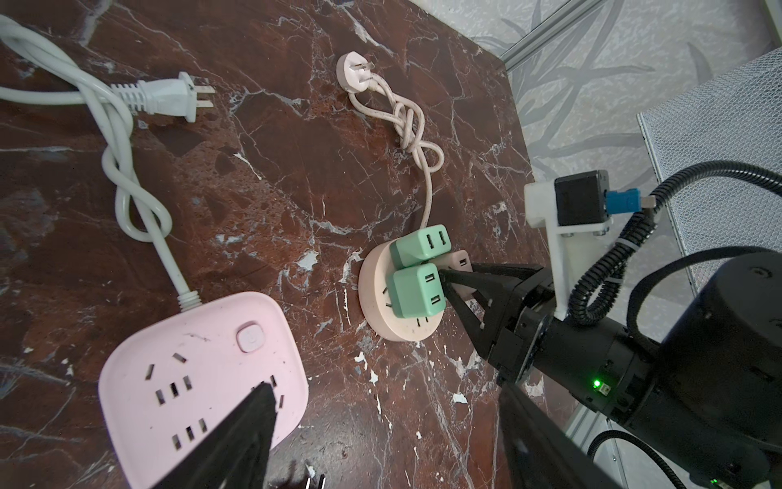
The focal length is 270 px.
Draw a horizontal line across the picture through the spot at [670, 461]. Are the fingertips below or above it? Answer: In the picture, the fingertips are above the spot at [670, 461].
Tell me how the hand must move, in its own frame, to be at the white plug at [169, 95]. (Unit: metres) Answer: Move 0.146 meters to the left, 0.089 meters up and 0.148 meters forward.
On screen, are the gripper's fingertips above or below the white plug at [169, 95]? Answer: The gripper's fingertips appear below the white plug at [169, 95] in the picture.
